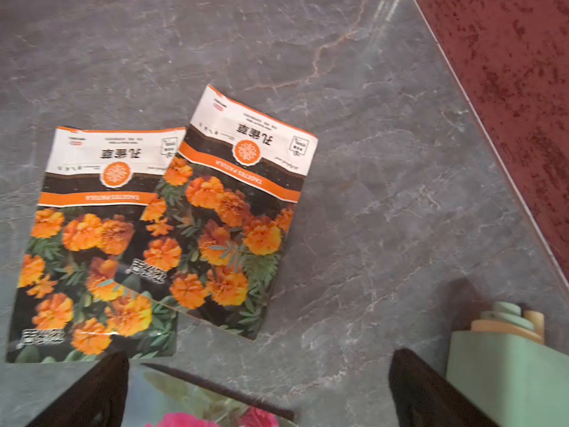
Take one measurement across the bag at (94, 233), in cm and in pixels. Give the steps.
True size ≈ 17.4 cm
Edges: (90, 360), (99, 130)
Apparent size = √((99 - 90)² + (360 - 130)²) = 230 px
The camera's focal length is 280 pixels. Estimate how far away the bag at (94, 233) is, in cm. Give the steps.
Depth = focal length × true size / apparent size = 280 × 17.4 / 230 = 21.2 cm
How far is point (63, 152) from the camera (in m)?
0.24
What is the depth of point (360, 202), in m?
0.24
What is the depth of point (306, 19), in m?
0.32
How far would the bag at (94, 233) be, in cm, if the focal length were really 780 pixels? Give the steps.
Depth = focal length × true size / apparent size = 780 × 17.4 / 230 = 59.0 cm
